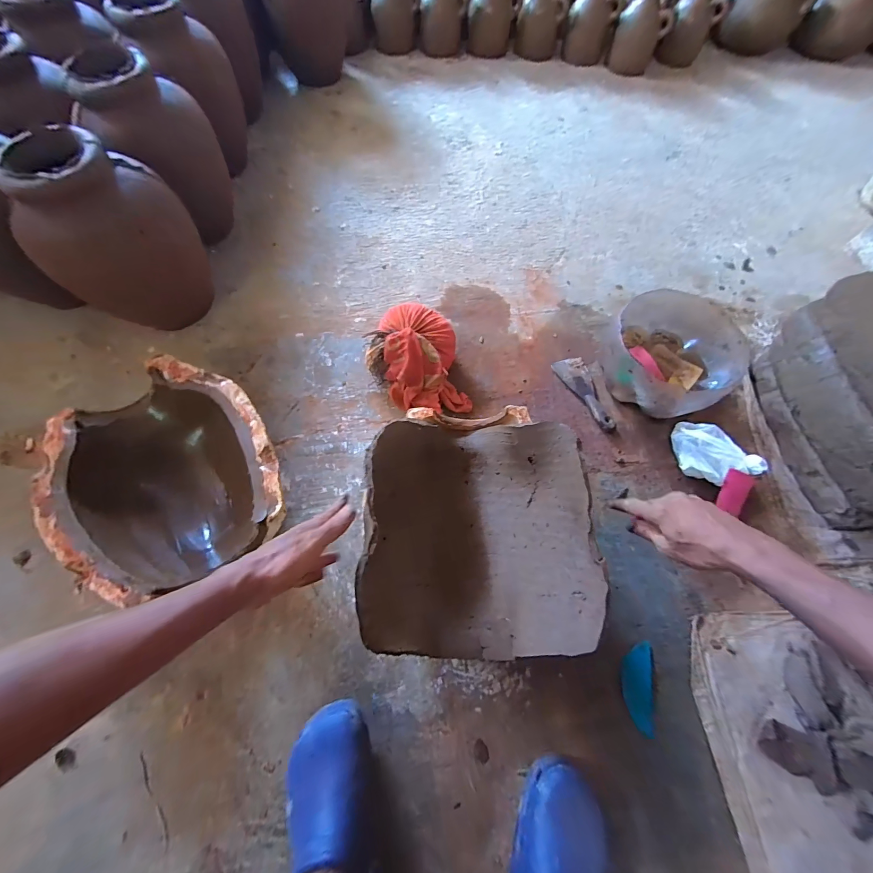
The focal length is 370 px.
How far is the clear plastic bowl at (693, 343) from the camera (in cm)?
74.6
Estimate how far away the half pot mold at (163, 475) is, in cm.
60.1
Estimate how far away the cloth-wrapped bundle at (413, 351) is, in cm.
73.0
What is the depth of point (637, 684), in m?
0.555
